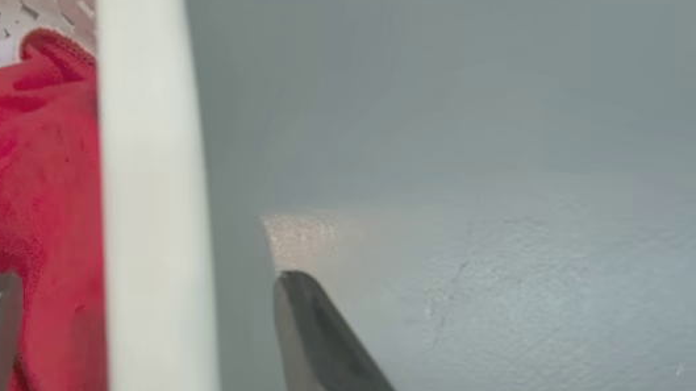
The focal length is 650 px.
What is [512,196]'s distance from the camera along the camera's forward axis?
0.674 ft

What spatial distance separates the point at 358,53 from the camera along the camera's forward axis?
21.3 centimetres

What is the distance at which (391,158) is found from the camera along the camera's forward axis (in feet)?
0.68

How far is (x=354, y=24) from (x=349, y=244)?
68mm

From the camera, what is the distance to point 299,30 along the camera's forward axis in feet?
0.70

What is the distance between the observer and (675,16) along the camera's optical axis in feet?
0.71

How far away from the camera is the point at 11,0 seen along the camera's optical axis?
176mm

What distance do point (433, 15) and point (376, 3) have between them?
1.7 centimetres

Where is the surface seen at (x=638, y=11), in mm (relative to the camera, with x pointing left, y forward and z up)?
(-78, 216, 50)

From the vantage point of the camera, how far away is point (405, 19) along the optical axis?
0.21 metres

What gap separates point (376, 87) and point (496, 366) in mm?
89

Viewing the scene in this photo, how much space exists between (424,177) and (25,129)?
0.12 metres

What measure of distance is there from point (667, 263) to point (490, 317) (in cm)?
4.7

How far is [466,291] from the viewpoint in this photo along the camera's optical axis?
0.659 ft

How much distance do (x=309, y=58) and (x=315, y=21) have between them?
0.039 feet

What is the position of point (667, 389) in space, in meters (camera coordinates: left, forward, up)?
(-0.083, 0.195, -0.052)

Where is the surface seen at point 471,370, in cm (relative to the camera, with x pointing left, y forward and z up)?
(-3.4, 19.7, -5.0)

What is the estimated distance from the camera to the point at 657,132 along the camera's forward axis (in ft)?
0.69
